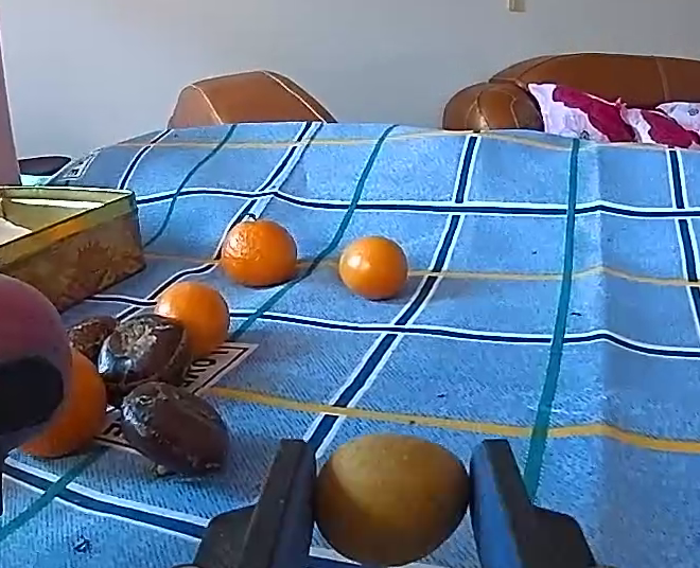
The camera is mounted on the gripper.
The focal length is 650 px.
Guess how far point (245, 113) is from the lens.
=> 59.2 inches
Guess how far the small yellow-brown fruit at pixel (391, 500) is from the lens.
=> 4.1 inches
Guess how far point (252, 347) is from the lens.
=> 12.3 inches
Guess how far point (49, 493) is from the lens.
=> 8.1 inches
Guess how far point (361, 13) is from the lens.
=> 104.0 inches
Guess how far point (658, 230) is from the lens.
=> 15.2 inches
Could you check which is nearer to the camera, point (665, 141) or point (600, 195)?
=> point (600, 195)
How far do you reckon point (49, 493) is from the small yellow-brown fruit at pixel (391, 500)?
=> 6.2 inches
